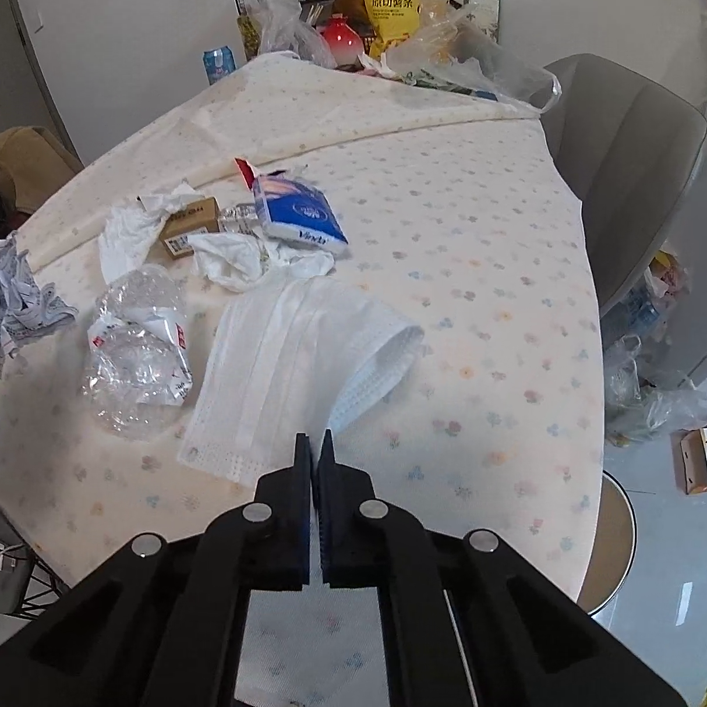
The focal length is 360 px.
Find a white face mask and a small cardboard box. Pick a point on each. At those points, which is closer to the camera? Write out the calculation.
White face mask: at (297, 346), depth ≈ 14.3 cm
Small cardboard box: at (187, 223), depth ≈ 23.4 cm
Depths: 14.3 < 23.4
Closer: white face mask
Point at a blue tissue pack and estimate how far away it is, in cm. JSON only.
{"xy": [297, 212], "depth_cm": 21.1}
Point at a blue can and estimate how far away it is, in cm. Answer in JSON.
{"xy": [218, 64], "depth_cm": 56.5}
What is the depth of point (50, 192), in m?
0.516
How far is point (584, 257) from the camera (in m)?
0.212
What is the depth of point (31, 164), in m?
0.487
